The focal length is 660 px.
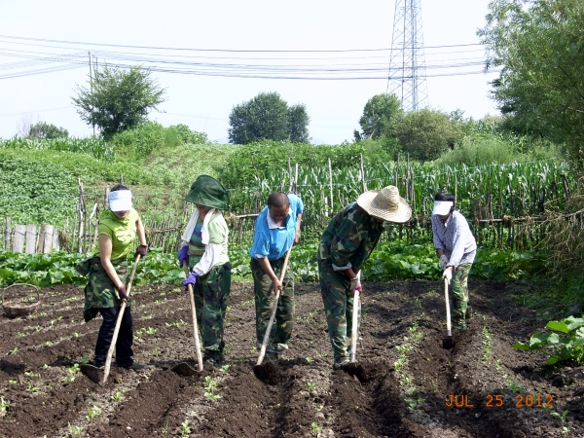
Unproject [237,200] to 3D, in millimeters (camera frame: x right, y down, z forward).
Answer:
(-1640, -566, 19641)

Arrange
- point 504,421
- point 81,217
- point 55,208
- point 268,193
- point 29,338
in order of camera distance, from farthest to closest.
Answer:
point 55,208
point 268,193
point 81,217
point 29,338
point 504,421

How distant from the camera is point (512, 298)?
948 cm

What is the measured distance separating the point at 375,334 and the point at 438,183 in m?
7.86

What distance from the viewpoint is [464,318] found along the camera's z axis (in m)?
7.50

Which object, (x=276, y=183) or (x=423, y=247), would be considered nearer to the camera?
(x=423, y=247)

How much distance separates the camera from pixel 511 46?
11.4 metres

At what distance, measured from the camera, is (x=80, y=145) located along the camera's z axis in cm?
3109

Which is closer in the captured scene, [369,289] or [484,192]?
[369,289]

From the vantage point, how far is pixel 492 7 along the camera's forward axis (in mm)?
12039

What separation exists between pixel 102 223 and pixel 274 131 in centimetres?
5118

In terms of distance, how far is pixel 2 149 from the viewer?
2688 cm

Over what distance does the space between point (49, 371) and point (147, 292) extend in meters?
4.91

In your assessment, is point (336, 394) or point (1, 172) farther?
point (1, 172)

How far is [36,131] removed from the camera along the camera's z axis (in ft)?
196

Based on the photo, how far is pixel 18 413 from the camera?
486cm

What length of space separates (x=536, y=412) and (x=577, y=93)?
6827 millimetres

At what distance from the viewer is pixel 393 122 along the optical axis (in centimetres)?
3067

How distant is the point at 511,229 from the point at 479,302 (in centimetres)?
313

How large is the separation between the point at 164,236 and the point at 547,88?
8.70 meters

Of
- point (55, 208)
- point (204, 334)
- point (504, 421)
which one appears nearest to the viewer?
point (504, 421)

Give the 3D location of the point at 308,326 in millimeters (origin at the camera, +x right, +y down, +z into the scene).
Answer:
(193, 1295, 7930)

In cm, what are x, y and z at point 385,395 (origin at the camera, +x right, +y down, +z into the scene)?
(73, 138, 515)
